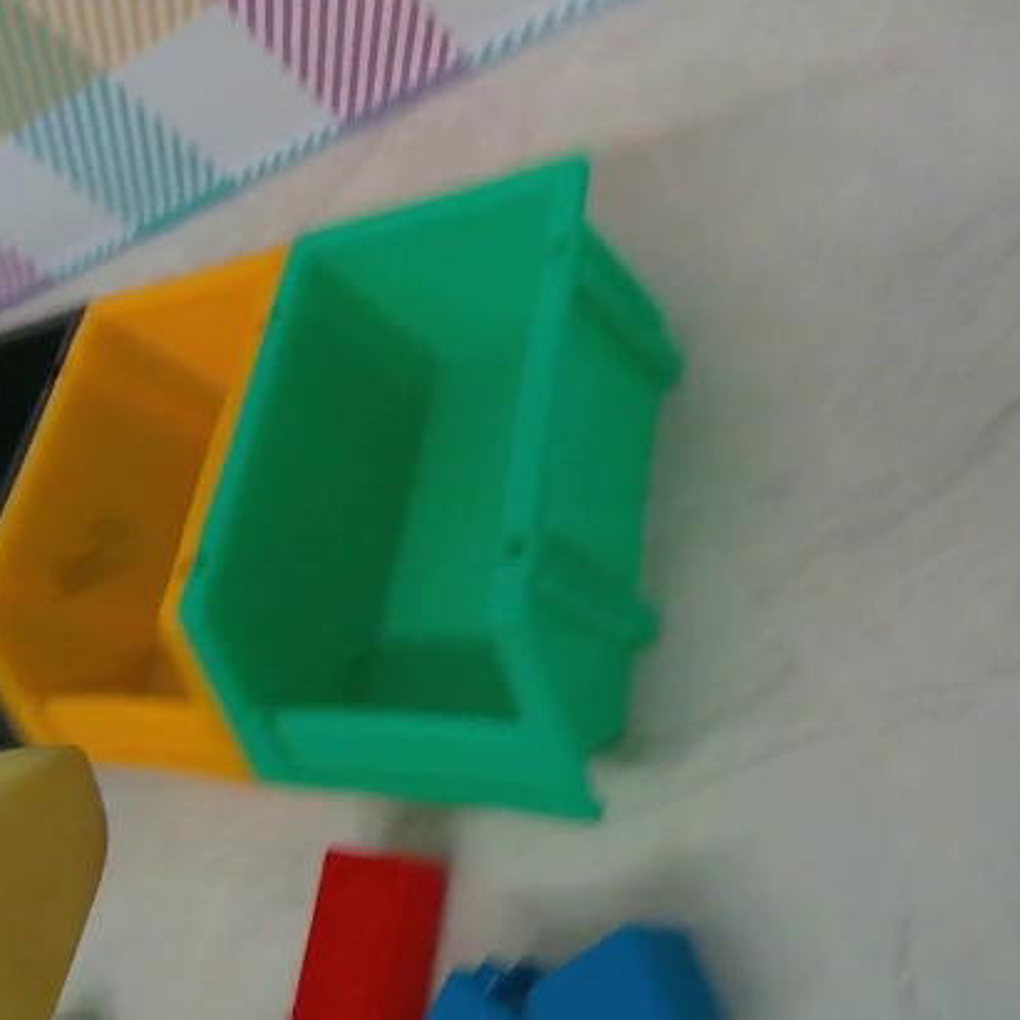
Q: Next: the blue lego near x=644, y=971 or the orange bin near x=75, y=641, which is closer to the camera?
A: the blue lego
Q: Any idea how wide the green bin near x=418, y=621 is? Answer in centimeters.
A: about 13.1 cm
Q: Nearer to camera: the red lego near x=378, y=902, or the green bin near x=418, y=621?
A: the red lego
